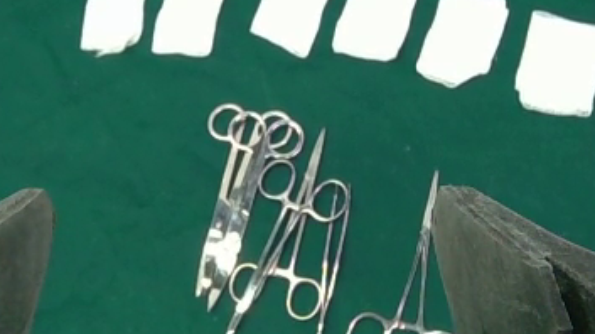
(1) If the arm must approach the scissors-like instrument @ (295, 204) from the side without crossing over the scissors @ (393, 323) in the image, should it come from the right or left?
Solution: left
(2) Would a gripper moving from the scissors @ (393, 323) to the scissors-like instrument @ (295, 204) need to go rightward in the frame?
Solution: no
